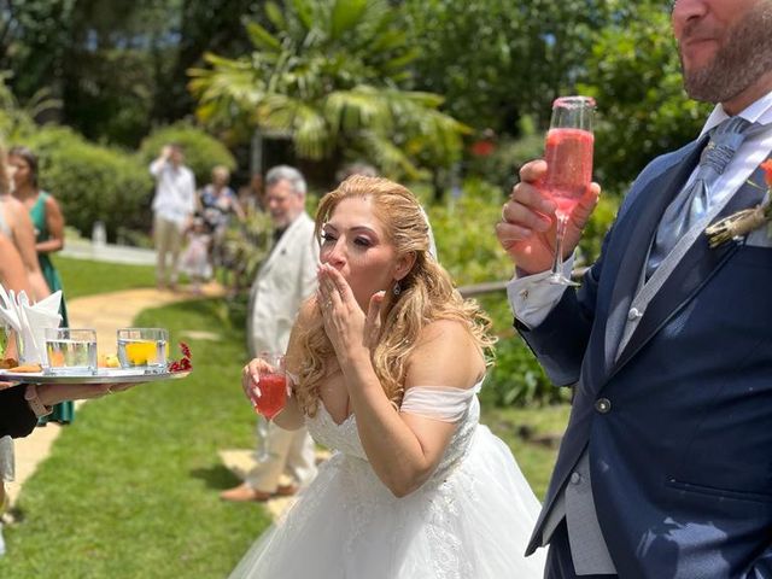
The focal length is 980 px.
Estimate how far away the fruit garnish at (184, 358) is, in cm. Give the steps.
Edge pixels: (186, 342), (171, 372)
True size: about 9.3 cm
Size in the image = sqrt((186 - 171)^2 + (372 - 342)^2) = 34 px
Distance = focal length * true size / size in the image = 980 * 9.3 / 34 = 268.1 cm
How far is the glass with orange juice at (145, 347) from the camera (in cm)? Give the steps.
Edge pixels: (117, 350), (168, 350)
True size: about 14.2 cm
Size in the image = 168 - 117 = 51 px
Distance = focal length * true size / size in the image = 980 * 14.2 / 51 = 272.9 cm
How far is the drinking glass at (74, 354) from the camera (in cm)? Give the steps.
Edge pixels: (46, 351), (97, 351)
True size: about 13.7 cm
Size in the image = 97 - 46 = 51 px
Distance = focal length * true size / size in the image = 980 * 13.7 / 51 = 263.3 cm
